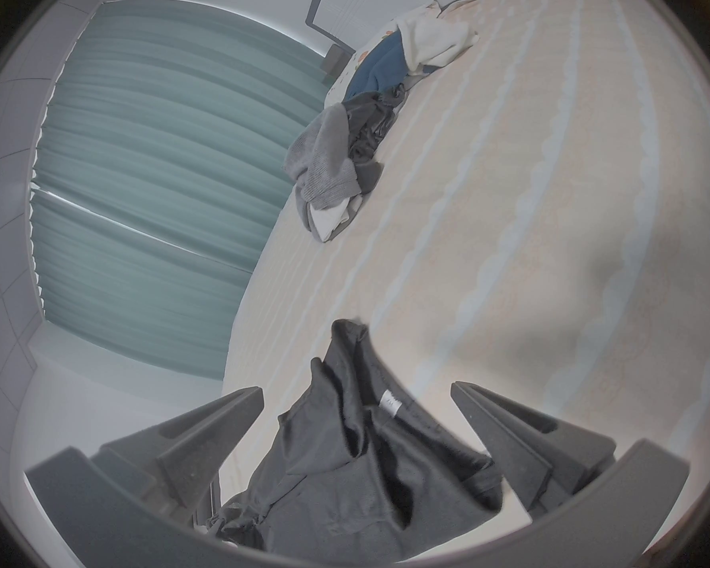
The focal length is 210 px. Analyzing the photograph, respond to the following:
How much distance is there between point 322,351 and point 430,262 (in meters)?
0.180

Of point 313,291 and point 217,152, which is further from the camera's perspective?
point 217,152

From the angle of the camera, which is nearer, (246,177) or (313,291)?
(313,291)

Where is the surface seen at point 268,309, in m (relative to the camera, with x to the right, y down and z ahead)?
(-0.258, 0.077, 0.586)

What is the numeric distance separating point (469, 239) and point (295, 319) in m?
0.323

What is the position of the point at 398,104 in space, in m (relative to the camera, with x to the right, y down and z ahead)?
(0.086, -0.348, 0.318)

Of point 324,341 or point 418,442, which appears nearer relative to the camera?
point 418,442

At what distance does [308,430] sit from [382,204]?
0.962 feet

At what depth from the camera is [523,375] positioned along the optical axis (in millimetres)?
91

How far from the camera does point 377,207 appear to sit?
0.898 ft

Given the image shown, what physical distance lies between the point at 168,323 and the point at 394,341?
2.337 m

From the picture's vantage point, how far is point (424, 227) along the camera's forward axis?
191 millimetres

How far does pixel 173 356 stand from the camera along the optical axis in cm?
174.8

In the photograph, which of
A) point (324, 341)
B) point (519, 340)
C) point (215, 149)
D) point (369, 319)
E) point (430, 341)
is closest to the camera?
point (519, 340)

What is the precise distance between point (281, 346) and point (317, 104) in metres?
1.558

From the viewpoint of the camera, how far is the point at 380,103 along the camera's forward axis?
0.312 metres

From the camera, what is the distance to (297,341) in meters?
0.343

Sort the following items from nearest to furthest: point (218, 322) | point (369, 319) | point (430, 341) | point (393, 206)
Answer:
point (430, 341), point (369, 319), point (393, 206), point (218, 322)

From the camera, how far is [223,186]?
1.212 m

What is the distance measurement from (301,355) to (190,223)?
1.576 metres

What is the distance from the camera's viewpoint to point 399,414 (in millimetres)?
145

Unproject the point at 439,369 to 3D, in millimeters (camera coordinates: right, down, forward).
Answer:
(61, 61, 135)

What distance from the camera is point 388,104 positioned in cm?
31.5
